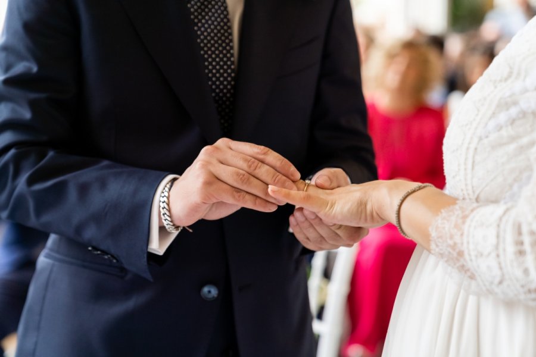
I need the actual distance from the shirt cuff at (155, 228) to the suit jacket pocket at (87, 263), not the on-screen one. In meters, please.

Best guess: 0.132 m.

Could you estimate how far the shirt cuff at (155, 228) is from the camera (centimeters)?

Roughly 124.8 cm.

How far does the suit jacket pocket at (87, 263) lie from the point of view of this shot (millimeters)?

The suit jacket pocket at (87, 263) sits about 1316 mm away.

